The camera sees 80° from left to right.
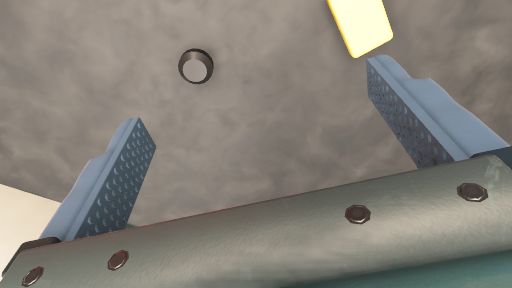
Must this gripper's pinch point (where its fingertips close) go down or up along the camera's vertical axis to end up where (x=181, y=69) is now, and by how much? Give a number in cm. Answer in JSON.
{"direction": "up", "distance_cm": 6.2}

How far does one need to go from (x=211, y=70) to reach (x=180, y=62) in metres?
0.03

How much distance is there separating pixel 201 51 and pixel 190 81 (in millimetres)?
35

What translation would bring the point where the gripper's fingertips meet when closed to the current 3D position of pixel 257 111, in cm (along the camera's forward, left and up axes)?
(23.1, -0.4, 2.2)

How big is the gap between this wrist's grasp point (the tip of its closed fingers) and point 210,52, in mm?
208

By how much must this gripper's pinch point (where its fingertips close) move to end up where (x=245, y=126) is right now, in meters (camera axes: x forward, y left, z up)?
(0.243, 0.012, 0.004)

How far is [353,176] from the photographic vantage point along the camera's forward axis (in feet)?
1.48

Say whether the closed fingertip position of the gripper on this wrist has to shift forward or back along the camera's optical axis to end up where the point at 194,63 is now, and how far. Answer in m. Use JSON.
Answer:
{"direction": "forward", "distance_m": 0.175}

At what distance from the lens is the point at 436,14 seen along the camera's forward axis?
0.32 m

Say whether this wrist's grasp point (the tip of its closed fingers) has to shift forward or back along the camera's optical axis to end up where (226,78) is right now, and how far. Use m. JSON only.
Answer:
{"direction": "forward", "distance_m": 0.203}

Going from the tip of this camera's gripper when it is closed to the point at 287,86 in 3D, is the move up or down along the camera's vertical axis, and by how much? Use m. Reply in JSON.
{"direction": "up", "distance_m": 0.049}

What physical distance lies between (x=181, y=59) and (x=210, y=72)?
3.3cm

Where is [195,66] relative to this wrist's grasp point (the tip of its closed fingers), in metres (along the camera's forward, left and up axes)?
(0.177, 0.063, 0.064)

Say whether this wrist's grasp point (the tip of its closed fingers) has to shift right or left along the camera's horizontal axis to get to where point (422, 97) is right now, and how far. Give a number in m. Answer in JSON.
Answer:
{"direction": "right", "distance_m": 0.058}

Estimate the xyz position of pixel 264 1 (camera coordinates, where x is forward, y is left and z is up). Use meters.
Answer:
(0.307, -0.009, 0.143)

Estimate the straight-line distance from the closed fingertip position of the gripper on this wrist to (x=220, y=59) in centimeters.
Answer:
20.7

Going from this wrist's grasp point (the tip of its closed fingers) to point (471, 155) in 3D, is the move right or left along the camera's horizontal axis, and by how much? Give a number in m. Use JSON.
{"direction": "right", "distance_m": 0.057}

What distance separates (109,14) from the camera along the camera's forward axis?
1.018ft

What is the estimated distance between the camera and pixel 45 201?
143.7cm

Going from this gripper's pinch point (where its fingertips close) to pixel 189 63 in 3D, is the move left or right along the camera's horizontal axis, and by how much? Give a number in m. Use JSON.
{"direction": "left", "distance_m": 0.069}
